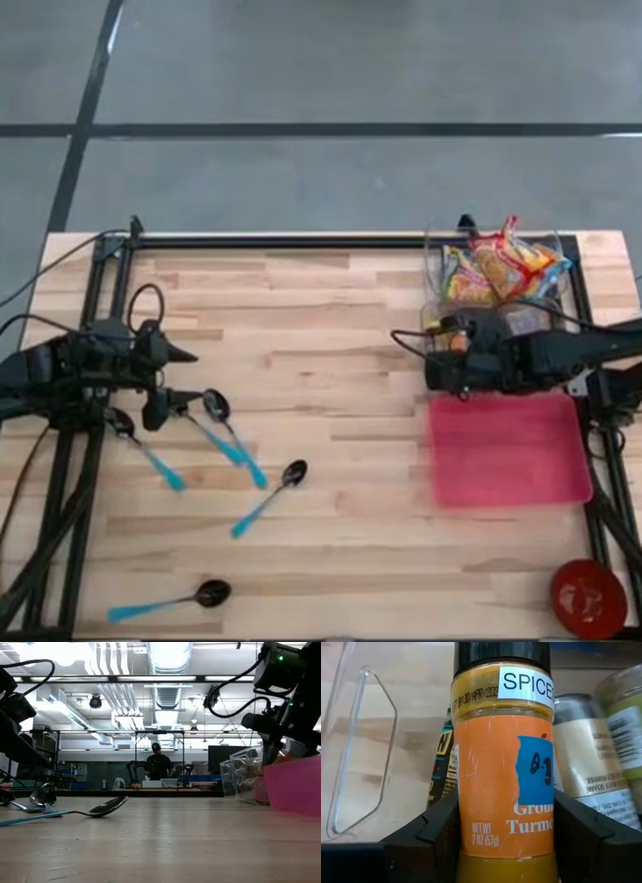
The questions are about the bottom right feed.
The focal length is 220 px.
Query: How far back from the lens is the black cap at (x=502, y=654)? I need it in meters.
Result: 0.082 meters
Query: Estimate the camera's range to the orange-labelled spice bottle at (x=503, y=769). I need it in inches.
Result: 3.0 inches
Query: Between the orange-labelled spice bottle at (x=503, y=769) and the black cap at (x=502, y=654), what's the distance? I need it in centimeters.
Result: 4.4 centimeters
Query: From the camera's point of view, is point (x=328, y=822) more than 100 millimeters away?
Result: yes
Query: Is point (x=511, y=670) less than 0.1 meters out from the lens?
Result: yes
